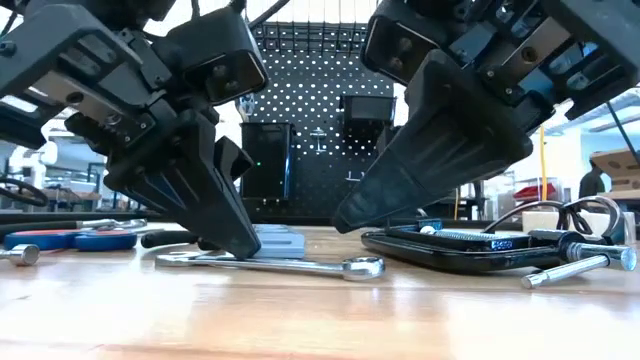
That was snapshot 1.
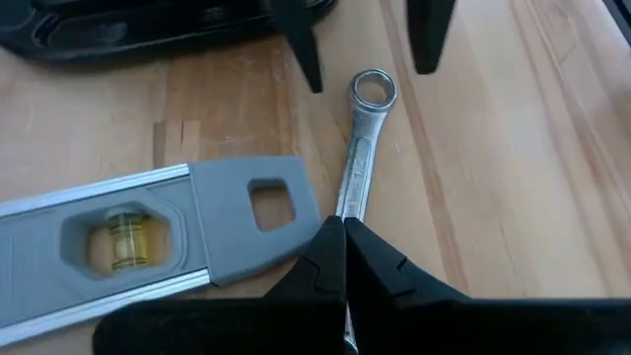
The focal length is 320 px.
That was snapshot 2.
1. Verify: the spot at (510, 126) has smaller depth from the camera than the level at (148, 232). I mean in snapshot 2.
no
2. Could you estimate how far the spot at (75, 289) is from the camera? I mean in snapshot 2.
85 millimeters
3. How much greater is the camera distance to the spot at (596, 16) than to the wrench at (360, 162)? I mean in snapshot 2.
51 millimeters
